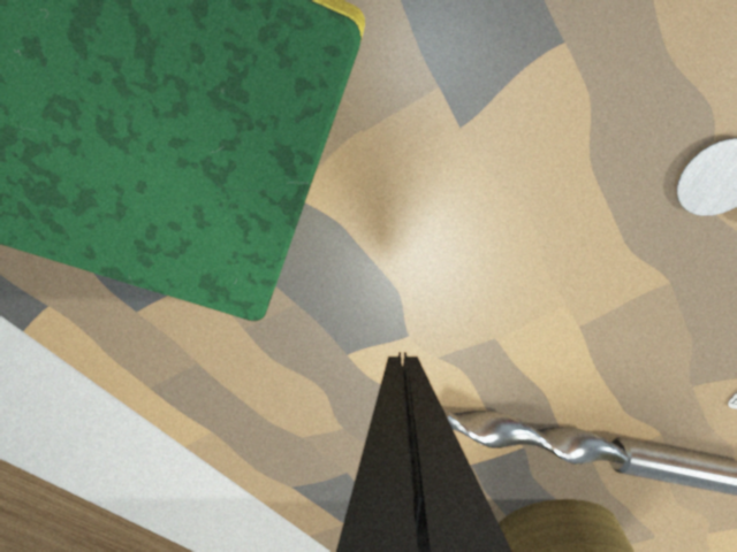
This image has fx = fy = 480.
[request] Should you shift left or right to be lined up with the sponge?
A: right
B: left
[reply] B
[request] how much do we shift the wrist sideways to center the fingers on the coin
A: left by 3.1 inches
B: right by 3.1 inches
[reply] B
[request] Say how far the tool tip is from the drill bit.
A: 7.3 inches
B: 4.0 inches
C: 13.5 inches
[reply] B
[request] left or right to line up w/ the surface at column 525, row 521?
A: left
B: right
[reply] B
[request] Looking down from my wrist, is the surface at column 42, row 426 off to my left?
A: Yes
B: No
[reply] A
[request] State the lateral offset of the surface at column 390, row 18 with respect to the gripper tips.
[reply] left by 0.1 inches
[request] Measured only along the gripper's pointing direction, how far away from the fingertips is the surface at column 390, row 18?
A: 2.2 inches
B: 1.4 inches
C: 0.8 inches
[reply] B
